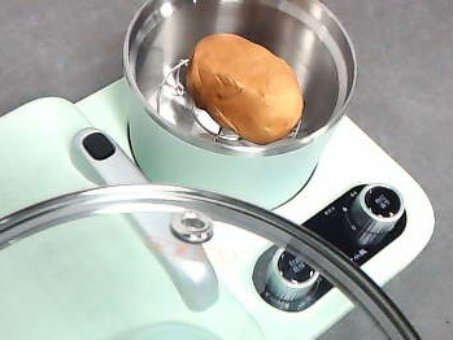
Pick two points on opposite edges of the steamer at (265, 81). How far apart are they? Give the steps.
Real span ~ 15.5 cm
Opposite edges: (128, 107), (355, 65)
Span in pixels = sqrt((355 - 128)**2 + (107 - 65)**2) = 231 px
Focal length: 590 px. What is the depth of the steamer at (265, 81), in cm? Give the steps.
Depth = focal length * real span / span in pixels = 590 * 15.5 / 231 = 39.6 cm
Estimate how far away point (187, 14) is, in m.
0.428
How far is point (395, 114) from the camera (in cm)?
55.9
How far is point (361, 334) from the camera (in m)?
0.460
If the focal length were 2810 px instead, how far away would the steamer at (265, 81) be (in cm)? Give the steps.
Depth = focal length * real span / span in pixels = 2810 * 15.5 / 231 = 188.5 cm
